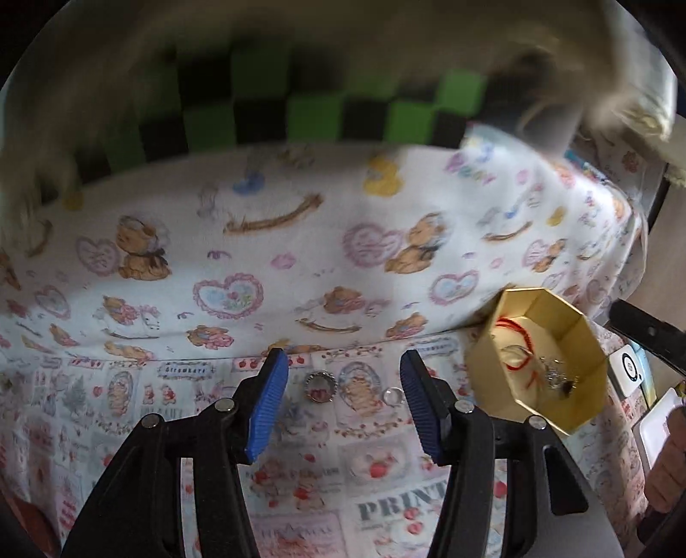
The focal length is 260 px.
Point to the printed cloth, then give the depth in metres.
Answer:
[385,506], 0.107 metres

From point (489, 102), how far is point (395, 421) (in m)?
0.207

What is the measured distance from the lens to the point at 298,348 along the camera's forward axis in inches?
6.77

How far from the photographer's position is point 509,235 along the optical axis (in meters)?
0.134

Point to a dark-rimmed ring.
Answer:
[320, 386]

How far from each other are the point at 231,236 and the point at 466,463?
0.111 meters

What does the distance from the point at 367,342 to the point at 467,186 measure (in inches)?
4.84

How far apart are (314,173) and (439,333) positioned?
16.0 cm

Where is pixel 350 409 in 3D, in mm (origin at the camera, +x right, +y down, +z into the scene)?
(5, 76, 150)

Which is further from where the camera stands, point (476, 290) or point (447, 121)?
point (476, 290)

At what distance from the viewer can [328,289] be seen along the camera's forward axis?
136 mm

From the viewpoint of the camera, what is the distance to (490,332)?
0.148 m

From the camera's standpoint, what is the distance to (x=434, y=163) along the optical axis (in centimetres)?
9.3

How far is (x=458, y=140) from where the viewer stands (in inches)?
2.62

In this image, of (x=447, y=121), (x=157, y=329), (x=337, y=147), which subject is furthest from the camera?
(x=157, y=329)

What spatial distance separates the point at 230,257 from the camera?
10.7cm

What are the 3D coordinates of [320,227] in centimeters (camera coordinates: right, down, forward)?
(-0.9, -2.4, 10.6)

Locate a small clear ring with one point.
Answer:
(393,395)

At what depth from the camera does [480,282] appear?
161 mm

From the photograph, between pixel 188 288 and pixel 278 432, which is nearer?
pixel 188 288
